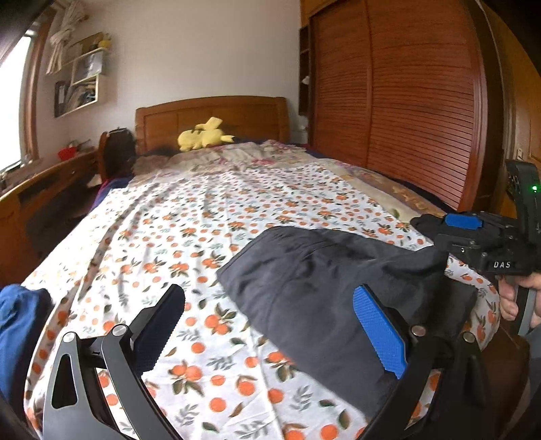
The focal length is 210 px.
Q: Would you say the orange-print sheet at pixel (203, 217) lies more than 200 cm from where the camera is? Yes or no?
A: No.
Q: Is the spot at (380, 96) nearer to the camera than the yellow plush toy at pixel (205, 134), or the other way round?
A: The spot at (380, 96).
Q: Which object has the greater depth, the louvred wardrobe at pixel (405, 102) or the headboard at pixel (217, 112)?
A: The headboard.
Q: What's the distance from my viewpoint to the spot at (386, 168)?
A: 99.0 cm.
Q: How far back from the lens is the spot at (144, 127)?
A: 149.9 cm.
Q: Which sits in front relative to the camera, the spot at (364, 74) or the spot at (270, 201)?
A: The spot at (270, 201).
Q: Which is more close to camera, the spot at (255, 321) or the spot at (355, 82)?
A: The spot at (255, 321).
